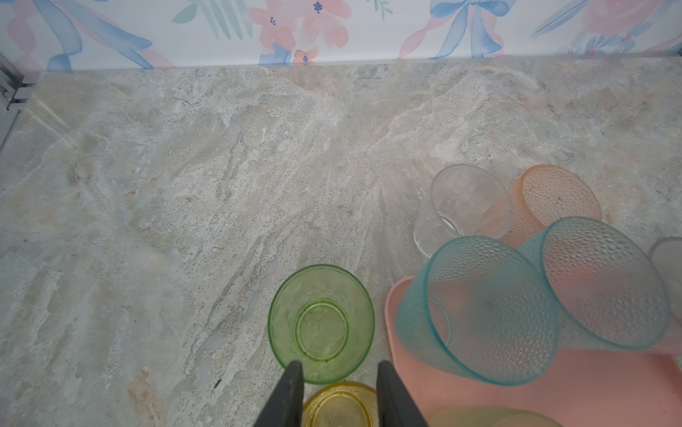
what depth is point (x=66, y=227) at
Give it in m. Reply in plain English.
Estimated at 0.277 m.
What's the distance to point (x=376, y=342) from the camera position (m)? Reply in plain English.
About 0.244 m from the camera.
Is it the case that point (x=98, y=183) is closer to the camera than point (x=626, y=12)?
Yep
How much distance separates the camera from point (x=487, y=58) (m)? Reply in plain English.
0.453 m.
Please report the distance between the lens and point (x=609, y=20). Give it in m. Reply in plain English.
It's 0.466 m away.
How far is point (x=249, y=59) from me, looking through this camera (m)? Reply in plain English.
Around 0.425 m.
